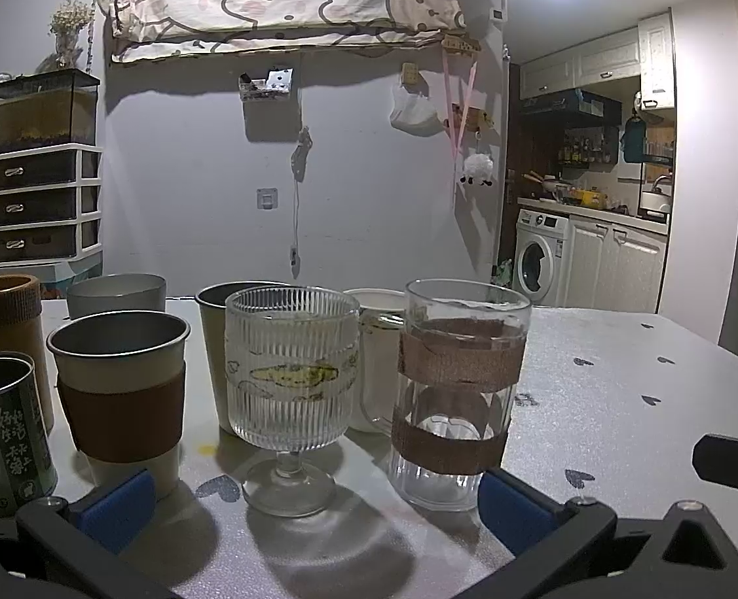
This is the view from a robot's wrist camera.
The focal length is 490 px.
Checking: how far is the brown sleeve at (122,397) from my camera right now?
21.8 centimeters
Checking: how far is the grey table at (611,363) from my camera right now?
55.5 centimeters
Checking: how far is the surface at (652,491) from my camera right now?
29.3 centimeters
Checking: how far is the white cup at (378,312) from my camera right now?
32.5 centimeters
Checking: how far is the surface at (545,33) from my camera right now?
245.1 centimeters
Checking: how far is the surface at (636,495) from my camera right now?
29.1 centimeters
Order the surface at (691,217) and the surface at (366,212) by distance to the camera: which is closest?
the surface at (366,212)
